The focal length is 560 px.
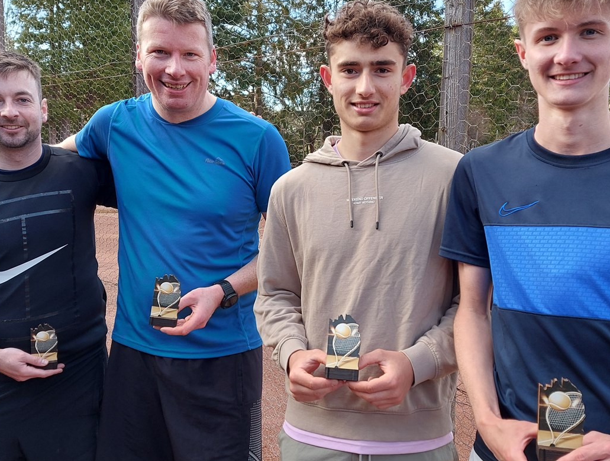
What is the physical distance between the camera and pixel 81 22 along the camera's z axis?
19.1ft

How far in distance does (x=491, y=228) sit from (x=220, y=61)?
8.59ft

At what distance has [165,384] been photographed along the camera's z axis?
7.00 feet

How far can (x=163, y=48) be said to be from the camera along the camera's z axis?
213 cm

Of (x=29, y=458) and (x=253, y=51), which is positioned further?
(x=253, y=51)

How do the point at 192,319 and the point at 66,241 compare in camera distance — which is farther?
the point at 66,241

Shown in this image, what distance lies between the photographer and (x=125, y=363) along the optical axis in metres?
2.21

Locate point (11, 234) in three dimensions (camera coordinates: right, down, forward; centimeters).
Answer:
(-112, 1, 220)

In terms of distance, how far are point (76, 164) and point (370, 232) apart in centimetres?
136

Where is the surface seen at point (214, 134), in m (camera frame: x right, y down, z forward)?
(-0.35, -0.37, 2.19)

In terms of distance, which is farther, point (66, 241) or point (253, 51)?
point (253, 51)

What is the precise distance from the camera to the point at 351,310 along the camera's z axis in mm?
1635

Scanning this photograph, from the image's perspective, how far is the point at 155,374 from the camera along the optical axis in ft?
7.09

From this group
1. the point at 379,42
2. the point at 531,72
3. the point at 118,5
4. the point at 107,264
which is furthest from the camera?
the point at 107,264

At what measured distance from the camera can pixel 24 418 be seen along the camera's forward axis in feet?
7.30

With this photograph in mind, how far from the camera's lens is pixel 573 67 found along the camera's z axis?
4.38 feet

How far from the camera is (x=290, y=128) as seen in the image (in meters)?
3.88

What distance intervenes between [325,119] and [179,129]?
1733mm

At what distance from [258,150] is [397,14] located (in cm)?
74

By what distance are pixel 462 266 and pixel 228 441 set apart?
1.15 m

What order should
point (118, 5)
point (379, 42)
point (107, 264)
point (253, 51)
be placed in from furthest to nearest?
point (107, 264) → point (118, 5) → point (253, 51) → point (379, 42)

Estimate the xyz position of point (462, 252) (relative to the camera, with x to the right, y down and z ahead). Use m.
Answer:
(0.43, 0.06, 1.51)

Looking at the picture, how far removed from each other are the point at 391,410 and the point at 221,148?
3.79 ft
